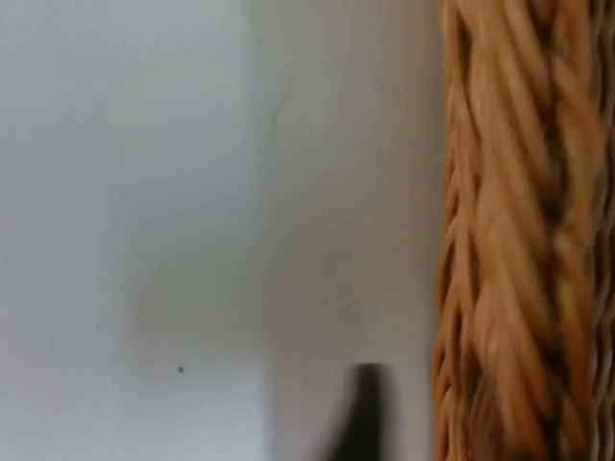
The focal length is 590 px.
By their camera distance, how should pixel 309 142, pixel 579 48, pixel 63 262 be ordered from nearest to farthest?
1. pixel 579 48
2. pixel 63 262
3. pixel 309 142

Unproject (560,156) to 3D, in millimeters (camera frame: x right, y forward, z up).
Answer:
(44, 104, 15)

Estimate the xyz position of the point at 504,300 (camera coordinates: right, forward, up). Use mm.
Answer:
(35, 106, -11)

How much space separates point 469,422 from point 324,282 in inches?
1.92

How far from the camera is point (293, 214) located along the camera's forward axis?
145 mm

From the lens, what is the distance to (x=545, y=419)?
10.5 cm

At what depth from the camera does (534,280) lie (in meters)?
0.105

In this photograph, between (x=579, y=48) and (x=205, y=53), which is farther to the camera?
(x=205, y=53)

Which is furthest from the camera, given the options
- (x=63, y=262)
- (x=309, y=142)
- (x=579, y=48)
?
(x=309, y=142)

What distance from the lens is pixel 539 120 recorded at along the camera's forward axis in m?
0.104

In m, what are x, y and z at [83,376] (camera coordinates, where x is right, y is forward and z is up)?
(-0.049, 0.129, -0.029)

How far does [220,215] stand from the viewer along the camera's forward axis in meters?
0.138

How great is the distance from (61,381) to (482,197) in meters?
0.095

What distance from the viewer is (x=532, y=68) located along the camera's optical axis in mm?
102

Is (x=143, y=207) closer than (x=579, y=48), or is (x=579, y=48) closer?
(x=579, y=48)

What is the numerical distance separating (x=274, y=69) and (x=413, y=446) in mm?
105

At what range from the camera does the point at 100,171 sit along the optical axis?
12.6cm

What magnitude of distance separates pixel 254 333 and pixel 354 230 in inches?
1.41

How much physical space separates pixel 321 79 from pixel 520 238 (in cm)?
6.6

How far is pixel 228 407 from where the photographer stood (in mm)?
143

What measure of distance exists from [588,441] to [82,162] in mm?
112

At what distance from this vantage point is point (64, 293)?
4.96 inches

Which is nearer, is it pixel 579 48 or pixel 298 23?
pixel 579 48
